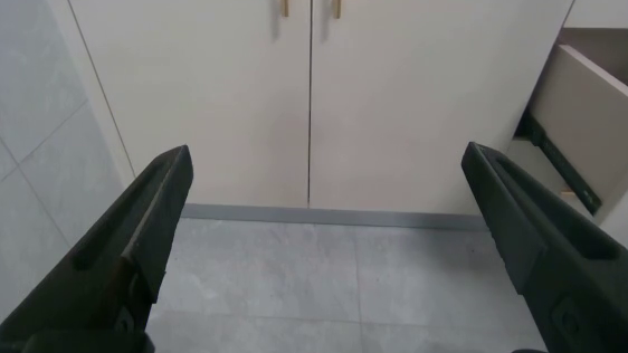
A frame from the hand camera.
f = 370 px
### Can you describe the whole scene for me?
A plain off-white cabinet with closed double doors stands above grey floor tiles, with a grey strip along its base. On the right a drawer is pulled open, and grey tiles also cover the surface on the left. The dark jaws of a gripper reach in from both lower corners.

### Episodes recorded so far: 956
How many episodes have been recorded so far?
956 episodes

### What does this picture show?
A gripper's two dark jaws are held in front of a pale cabinet standing on a grey tiled floor.

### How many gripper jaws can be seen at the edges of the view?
There are two gripper jaws.

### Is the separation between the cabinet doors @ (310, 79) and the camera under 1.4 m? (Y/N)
Y

